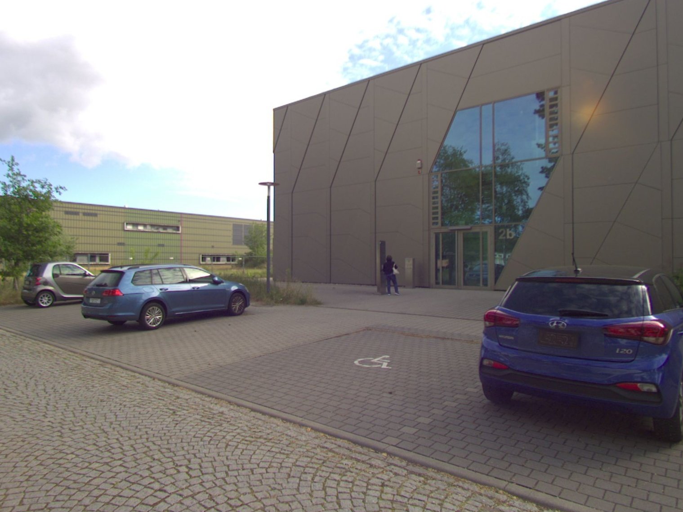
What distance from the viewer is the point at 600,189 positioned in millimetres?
16230

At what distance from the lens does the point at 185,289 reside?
10.7 meters

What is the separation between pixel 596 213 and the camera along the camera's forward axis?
1632 cm

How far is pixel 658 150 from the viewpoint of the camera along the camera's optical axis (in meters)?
15.3

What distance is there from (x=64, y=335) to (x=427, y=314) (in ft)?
29.0

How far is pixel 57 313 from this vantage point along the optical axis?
13566 mm

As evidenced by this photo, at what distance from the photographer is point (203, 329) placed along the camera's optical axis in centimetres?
1018

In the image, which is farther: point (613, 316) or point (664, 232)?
point (664, 232)

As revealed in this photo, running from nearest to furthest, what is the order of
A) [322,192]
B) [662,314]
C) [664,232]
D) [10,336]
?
[662,314] < [10,336] < [664,232] < [322,192]

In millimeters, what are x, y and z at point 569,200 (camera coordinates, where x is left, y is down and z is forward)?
(-8074, -1941, 16775)

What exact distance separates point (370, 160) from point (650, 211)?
1112 centimetres

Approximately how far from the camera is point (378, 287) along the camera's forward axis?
17.4 m

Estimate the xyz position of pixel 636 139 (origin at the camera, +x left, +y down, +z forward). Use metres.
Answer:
(-9.68, -3.74, 15.67)

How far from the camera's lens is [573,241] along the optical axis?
16.7m

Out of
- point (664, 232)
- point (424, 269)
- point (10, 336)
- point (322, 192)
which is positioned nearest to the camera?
point (10, 336)

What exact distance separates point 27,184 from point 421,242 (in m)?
17.1

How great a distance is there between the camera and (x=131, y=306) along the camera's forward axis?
376 inches

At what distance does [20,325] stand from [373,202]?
15102 mm

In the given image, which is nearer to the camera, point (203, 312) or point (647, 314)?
point (647, 314)

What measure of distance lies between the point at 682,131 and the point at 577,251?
15.1ft

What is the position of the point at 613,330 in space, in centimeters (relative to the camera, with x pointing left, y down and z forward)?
(-232, 62, 408)

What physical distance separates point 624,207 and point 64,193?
2133cm

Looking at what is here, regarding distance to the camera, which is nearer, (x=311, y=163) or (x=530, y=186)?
(x=311, y=163)
